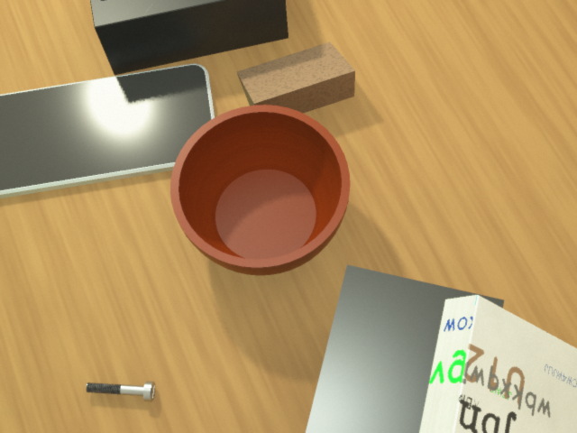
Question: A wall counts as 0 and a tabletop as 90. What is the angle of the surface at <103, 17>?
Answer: 90°.

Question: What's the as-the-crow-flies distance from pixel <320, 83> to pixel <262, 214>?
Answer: 90 mm.

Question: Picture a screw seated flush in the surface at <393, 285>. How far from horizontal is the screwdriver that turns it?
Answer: 90°.

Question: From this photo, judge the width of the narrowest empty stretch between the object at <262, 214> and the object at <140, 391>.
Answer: 76 mm.

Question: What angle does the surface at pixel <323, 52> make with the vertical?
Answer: 56°.

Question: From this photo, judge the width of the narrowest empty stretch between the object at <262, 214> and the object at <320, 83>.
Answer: 17 mm.

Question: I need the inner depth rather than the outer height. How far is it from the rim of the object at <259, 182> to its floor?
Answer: 44 mm.

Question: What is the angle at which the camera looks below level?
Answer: 66°.

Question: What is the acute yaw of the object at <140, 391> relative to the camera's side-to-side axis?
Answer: 4°.

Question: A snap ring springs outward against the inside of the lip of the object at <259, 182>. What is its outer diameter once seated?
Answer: 92 mm.

